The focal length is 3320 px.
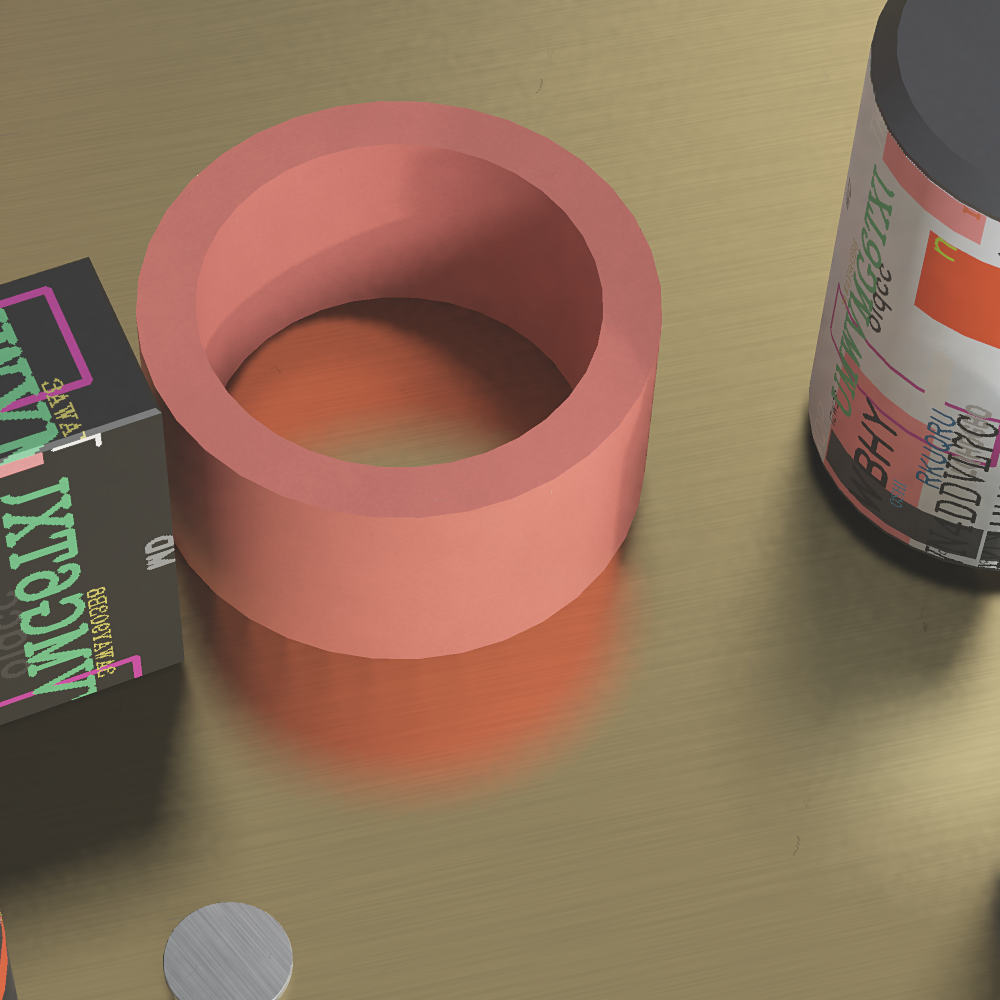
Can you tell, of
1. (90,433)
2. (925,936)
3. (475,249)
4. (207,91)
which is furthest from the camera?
(207,91)

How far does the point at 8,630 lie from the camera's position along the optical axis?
594mm

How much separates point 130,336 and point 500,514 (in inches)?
4.40

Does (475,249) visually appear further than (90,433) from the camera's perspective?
Yes

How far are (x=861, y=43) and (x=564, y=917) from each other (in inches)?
8.80

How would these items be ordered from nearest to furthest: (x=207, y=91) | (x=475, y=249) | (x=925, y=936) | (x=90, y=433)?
(x=90, y=433) → (x=925, y=936) → (x=475, y=249) → (x=207, y=91)

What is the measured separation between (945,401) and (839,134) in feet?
0.396

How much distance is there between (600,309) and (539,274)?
0.031 meters

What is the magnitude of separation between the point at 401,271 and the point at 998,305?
14.4 cm

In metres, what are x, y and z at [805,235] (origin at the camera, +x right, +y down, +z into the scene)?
(0.064, -0.055, 0.691)

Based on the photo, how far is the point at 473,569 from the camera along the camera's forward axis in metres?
0.608

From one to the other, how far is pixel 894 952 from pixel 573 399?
0.116 m

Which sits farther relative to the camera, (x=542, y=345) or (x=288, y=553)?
(x=542, y=345)

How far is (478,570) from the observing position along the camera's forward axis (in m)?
0.609

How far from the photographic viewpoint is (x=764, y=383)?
670 millimetres

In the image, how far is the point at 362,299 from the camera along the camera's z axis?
678mm

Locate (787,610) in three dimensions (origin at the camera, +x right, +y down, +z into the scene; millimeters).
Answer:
(55, 21, 639)

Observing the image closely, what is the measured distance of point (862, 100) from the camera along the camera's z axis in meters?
0.589

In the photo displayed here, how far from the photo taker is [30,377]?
1.850 feet

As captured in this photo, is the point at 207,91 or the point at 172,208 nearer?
the point at 172,208

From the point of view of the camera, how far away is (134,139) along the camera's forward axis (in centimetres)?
70.1

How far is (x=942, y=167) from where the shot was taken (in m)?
0.562

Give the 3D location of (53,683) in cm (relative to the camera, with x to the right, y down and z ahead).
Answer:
(-8.3, 3.4, 61.5)
